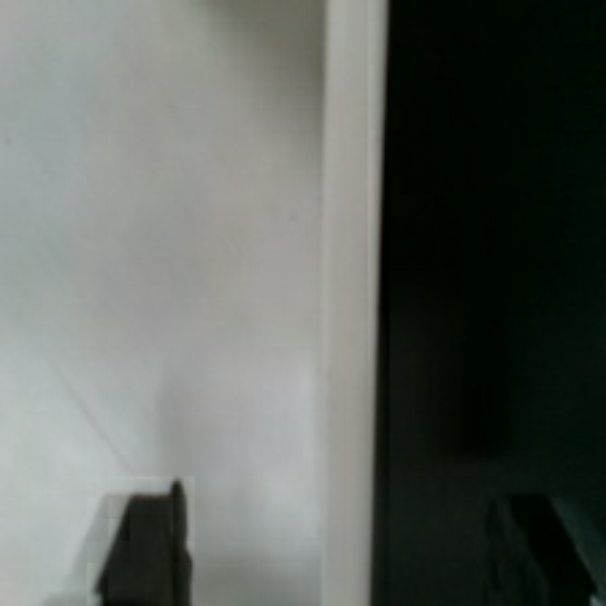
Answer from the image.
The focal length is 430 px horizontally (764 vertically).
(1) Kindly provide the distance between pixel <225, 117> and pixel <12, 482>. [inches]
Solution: about 2.7 inches
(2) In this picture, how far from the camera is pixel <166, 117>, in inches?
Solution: about 3.2 inches
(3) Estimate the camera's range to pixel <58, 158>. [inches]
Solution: about 3.3 inches
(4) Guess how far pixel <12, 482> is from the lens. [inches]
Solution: about 3.8 inches
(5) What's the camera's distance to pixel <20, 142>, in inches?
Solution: about 3.2 inches
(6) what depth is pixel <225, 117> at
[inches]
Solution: about 3.2 inches
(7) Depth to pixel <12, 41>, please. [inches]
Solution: about 3.1 inches
